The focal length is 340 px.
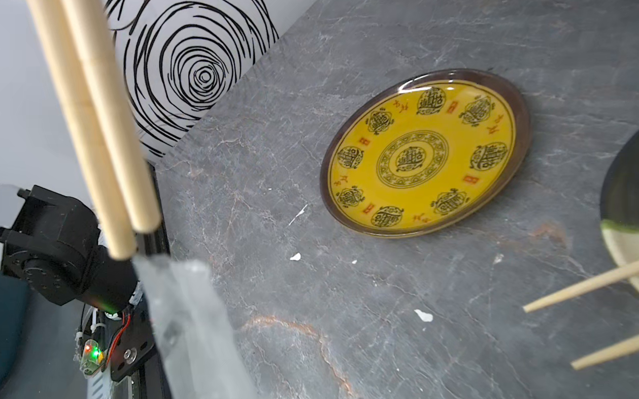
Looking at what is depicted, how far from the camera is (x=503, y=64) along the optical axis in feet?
1.037

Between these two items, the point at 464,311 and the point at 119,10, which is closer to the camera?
the point at 464,311

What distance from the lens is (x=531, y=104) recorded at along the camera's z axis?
0.283m

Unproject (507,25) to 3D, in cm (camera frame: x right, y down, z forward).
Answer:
(15.3, -13.5, 33.9)

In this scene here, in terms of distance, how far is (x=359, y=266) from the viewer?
26.8cm

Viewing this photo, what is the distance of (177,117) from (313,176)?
0.385 m

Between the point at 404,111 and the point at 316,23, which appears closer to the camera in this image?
the point at 404,111

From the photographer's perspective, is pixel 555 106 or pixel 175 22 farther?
pixel 175 22

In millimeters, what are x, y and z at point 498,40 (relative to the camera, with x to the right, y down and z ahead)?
(145, -121, 333)

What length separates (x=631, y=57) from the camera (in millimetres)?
268

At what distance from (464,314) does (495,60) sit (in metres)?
0.206

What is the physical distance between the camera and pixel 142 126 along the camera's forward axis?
0.590 meters

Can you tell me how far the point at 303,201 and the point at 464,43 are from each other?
7.66 inches

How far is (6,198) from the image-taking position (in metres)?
0.271

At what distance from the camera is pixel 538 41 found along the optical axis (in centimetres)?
31.2

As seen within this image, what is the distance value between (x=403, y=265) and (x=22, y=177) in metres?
0.651

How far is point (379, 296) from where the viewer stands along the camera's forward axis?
0.247m
